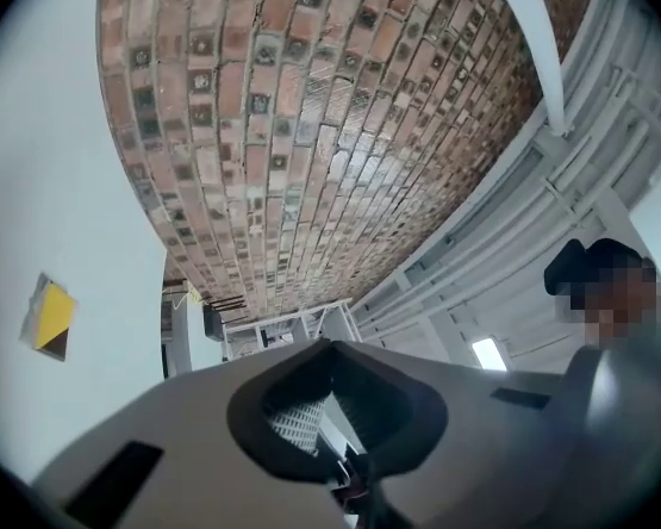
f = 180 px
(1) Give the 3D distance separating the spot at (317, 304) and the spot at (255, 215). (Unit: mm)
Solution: 1658
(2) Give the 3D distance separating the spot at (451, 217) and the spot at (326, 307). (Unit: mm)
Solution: 1631
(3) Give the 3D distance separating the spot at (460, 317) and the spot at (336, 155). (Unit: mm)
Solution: 2577
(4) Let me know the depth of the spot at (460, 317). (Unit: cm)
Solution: 210.7
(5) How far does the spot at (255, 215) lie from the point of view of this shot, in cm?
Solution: 65.4
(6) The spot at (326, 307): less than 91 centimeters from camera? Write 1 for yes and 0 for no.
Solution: 0
